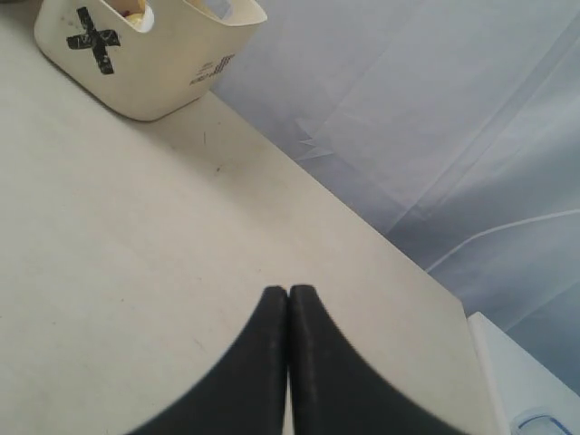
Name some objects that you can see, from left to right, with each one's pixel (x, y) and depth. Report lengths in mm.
1. beige plastic bin: [140, 75]; 442 mm
2. white plastic sheet: [451, 128]; 742 mm

